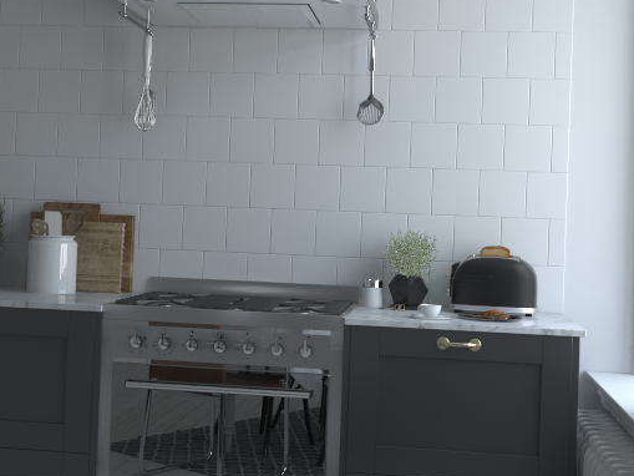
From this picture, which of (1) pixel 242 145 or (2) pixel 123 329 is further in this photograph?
(1) pixel 242 145

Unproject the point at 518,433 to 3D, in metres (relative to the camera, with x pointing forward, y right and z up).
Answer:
(3.39, 0.61, -0.59)

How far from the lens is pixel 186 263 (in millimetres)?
4118

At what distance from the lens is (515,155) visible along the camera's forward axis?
3.98 metres

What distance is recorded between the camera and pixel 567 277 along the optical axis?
13.0 ft

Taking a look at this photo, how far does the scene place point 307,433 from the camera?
11.3ft

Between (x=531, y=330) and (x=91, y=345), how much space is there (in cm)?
138

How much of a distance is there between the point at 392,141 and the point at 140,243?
3.34ft

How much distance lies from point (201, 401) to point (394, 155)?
1171mm

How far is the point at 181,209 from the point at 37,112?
675 mm

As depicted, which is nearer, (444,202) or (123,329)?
(123,329)

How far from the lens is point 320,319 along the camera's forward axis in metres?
3.45

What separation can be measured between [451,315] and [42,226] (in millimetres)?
1469

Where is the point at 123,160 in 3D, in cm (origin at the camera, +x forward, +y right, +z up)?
(414, -73, 29)

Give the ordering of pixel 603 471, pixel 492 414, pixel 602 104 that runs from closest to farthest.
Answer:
pixel 603 471 < pixel 492 414 < pixel 602 104

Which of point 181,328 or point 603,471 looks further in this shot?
point 181,328

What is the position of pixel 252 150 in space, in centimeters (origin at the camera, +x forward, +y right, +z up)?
(408, -24, 33)

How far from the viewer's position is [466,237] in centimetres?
400

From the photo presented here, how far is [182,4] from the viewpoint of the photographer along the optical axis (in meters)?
3.64

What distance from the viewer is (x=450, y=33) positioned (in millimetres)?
3997

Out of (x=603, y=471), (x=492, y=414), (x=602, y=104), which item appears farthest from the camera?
(x=602, y=104)

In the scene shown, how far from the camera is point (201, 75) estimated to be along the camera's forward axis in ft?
13.5

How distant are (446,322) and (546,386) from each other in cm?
35
